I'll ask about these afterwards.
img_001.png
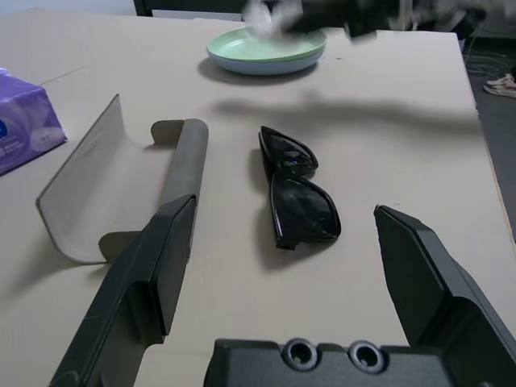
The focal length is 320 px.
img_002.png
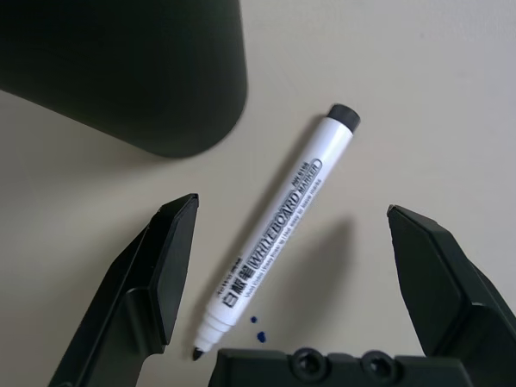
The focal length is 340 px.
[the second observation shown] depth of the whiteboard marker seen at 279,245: 14.0 centimetres
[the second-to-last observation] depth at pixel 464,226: 23.9 centimetres
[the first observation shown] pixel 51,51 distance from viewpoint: 59.4 centimetres
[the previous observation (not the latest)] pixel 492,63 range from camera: 242.0 centimetres
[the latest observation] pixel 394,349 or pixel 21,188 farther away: pixel 21,188
